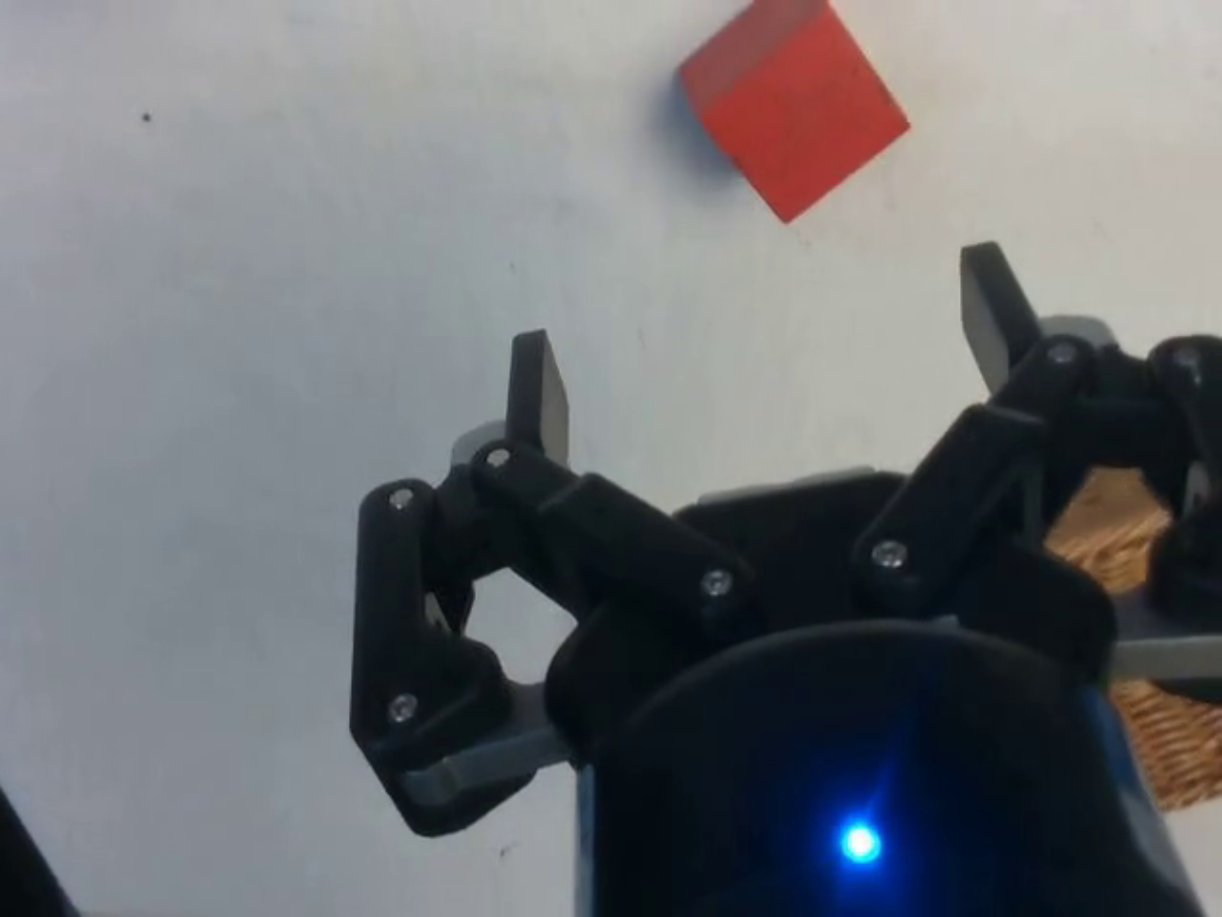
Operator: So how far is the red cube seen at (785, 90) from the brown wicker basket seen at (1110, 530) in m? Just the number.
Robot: 0.220
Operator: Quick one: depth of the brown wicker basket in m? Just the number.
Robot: 0.456
